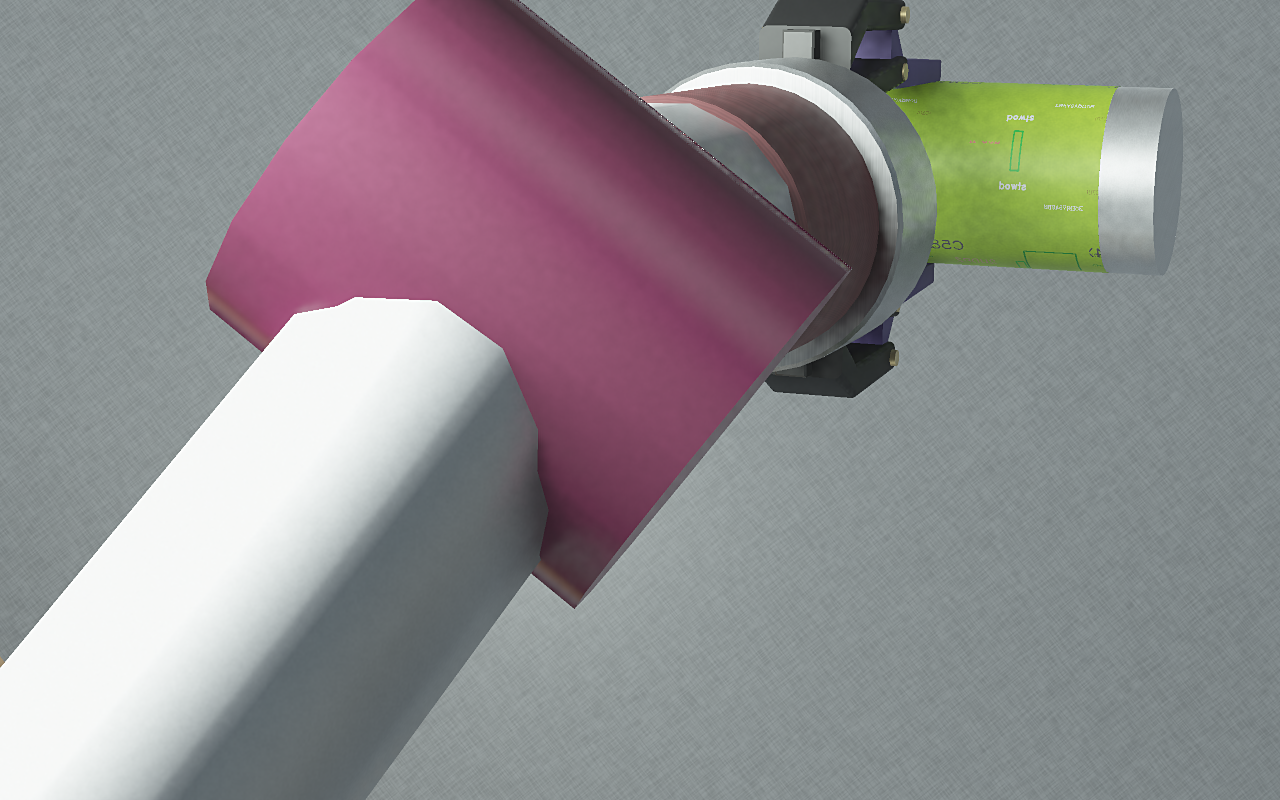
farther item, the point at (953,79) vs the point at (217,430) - the point at (953,79)
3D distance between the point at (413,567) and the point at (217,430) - 4.2 centimetres
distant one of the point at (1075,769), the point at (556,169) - the point at (1075,769)
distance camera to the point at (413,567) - 39.4 centimetres
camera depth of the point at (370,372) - 40.0 centimetres
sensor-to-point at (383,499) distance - 39.2 centimetres
